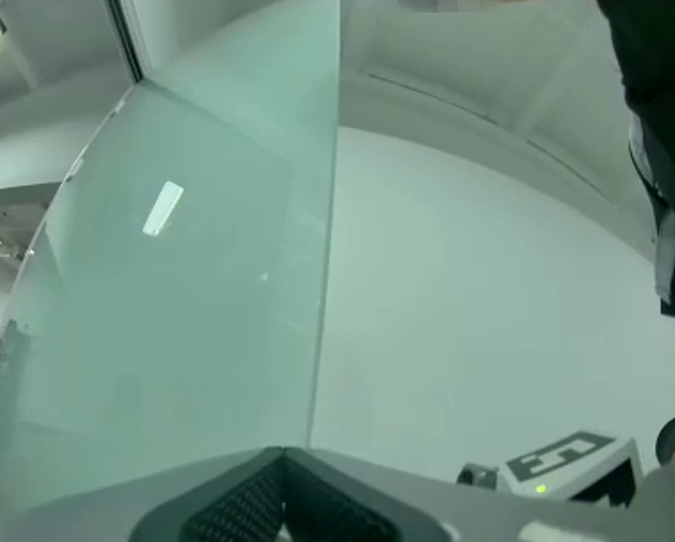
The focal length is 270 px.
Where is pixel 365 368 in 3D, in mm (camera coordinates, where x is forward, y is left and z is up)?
(730, -86, -271)

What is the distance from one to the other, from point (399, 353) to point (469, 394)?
0.276 meters

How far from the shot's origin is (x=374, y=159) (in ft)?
3.583

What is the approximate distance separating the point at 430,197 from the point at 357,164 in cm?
30.7

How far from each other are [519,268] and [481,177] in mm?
458

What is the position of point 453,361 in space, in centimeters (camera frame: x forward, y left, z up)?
(79.3, -36.7, -26.7)

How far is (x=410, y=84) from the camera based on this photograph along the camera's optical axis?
178.8 cm

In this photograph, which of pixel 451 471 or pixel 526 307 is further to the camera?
pixel 526 307

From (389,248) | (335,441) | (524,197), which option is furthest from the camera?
(524,197)

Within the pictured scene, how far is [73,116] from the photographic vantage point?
115.7 centimetres

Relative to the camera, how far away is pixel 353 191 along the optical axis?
3.257 feet

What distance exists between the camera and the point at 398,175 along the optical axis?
1074 millimetres

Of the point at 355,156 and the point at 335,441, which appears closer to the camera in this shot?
the point at 335,441

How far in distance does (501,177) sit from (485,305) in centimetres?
74.2

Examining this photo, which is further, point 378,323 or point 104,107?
point 104,107

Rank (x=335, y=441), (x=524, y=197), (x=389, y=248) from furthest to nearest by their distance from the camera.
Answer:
1. (x=524, y=197)
2. (x=389, y=248)
3. (x=335, y=441)

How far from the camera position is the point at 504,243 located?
3.486 ft

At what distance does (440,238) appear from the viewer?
98.3cm

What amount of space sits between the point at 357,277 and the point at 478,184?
781 millimetres

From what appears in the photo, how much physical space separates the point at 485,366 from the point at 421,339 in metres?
0.253

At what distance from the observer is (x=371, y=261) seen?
2.886ft

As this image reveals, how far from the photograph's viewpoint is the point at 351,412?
2.218 ft

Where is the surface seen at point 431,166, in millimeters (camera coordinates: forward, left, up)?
(1149, -408, 450)
